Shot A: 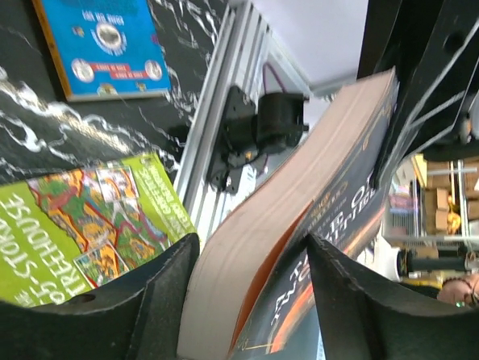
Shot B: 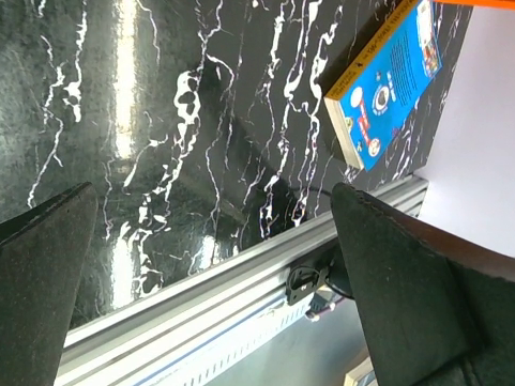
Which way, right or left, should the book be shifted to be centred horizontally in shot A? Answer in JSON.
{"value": "right"}
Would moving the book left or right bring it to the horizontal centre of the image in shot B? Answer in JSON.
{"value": "left"}
